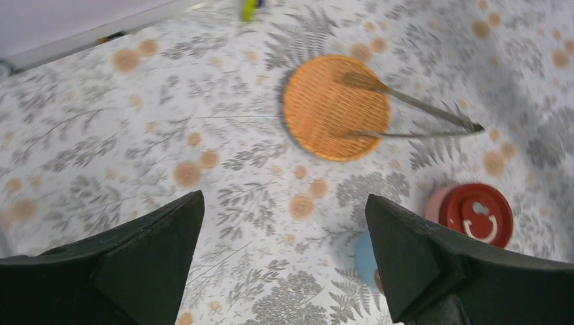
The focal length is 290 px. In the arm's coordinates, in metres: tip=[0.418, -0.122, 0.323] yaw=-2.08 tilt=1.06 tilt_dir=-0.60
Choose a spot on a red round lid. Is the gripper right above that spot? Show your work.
Red round lid: pixel (475, 213)
Spot straight below the gripper: (255, 212)
Gap right in the image ≈ 0.330 m
Gap up in the image ≈ -0.001 m
Image right, in the arm's axes = (cos(yaw), sin(yaw)) = (cos(-2.08), sin(-2.08)) = (-0.487, -0.873)
Image up, in the arm's axes = (-sin(yaw), cos(yaw)) = (0.873, -0.487)
Move = gap right × image right + gap up × image up = 0.330 × (-0.487, -0.873) + (-0.001) × (0.873, -0.487) = (-0.162, -0.288) m
New position = tip + move = (0.418, -0.122) + (-0.162, -0.288) = (0.256, -0.410) m
Distance to move = √((-0.162)² + (-0.288)²) = 0.330 m
Lined up (within 0.02 m)? 0.330 ≥ 0.02, so no
